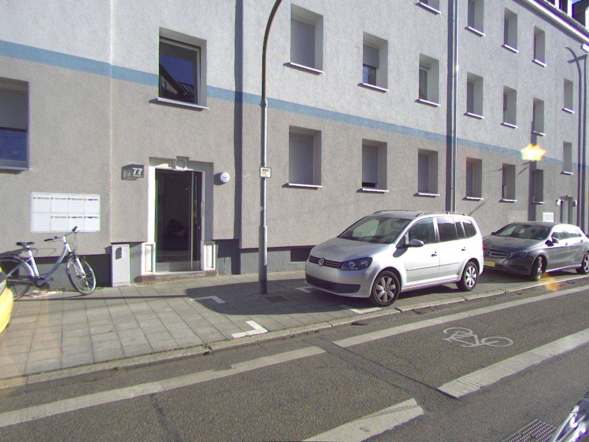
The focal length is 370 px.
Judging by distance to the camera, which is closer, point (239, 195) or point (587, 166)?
point (239, 195)

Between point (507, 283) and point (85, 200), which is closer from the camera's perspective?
point (85, 200)

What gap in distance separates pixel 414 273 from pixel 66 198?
660 centimetres

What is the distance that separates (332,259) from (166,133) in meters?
4.42

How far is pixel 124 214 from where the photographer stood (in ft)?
24.5

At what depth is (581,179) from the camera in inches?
741

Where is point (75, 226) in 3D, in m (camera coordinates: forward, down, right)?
(6.61, 0.10, -3.93)

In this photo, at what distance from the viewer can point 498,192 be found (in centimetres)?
1461

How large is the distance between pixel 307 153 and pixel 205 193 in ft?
10.4

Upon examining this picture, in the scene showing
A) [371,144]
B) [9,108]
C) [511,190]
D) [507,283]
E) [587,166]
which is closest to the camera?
[9,108]

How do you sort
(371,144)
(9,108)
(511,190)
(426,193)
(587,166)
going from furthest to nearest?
1. (587,166)
2. (511,190)
3. (426,193)
4. (371,144)
5. (9,108)

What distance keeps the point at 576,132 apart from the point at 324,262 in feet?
62.0

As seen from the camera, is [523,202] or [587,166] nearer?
[523,202]

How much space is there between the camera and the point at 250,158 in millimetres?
8822

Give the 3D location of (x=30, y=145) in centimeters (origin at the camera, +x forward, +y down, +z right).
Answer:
(649, -127, -465)

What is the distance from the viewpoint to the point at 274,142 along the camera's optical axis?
30.0 feet

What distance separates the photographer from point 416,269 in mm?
6729

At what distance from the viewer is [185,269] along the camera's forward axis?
8424mm

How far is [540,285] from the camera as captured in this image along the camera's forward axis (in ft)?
28.3

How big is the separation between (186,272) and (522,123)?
49.6ft

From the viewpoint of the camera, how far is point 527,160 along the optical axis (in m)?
15.8

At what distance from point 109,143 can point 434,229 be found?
6617 millimetres

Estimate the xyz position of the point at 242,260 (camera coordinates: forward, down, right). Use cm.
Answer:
(888, 93, -125)
